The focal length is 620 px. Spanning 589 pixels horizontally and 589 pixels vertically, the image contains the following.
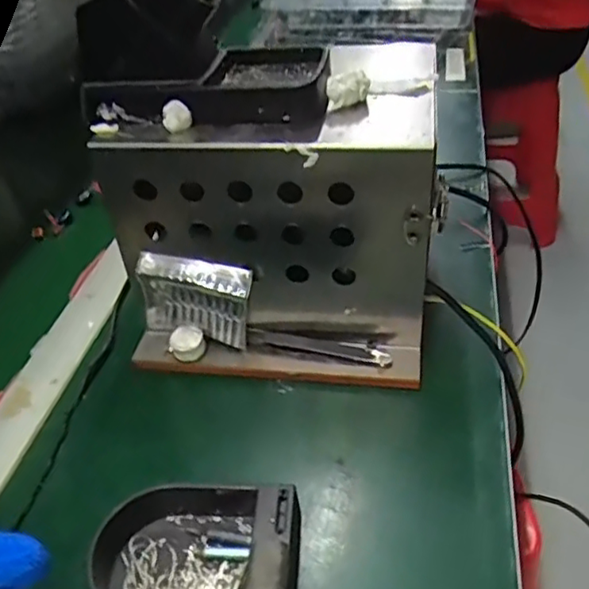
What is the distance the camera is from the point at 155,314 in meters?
0.437

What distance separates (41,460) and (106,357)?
86mm

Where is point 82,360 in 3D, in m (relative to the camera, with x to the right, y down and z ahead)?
(-0.153, 0.048, 0.451)

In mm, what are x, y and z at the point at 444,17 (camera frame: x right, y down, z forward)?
(205, -381, 855)

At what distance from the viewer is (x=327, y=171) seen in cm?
34.7

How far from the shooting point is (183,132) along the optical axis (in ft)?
1.203

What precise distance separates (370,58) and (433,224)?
153mm

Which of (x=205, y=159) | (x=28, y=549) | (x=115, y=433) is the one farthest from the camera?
(x=115, y=433)

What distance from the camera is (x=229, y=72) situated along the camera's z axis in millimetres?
402

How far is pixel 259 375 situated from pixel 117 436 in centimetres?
9.9

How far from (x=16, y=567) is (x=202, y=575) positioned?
4.09 inches

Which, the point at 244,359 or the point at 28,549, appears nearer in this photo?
the point at 28,549

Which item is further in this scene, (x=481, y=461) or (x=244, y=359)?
(x=244, y=359)

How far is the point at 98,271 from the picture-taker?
0.526 meters

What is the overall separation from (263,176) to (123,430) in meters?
0.185

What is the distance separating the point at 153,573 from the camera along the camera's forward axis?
12.51 inches

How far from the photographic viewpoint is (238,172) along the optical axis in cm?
35.7

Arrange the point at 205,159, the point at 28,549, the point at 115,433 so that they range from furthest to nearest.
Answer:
1. the point at 115,433
2. the point at 205,159
3. the point at 28,549

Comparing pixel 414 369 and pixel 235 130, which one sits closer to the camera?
pixel 235 130

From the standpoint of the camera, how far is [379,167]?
338 mm

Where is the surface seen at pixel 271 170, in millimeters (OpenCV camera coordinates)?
(-13, -70, 350)

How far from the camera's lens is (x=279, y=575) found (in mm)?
286

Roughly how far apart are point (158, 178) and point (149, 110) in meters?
0.043
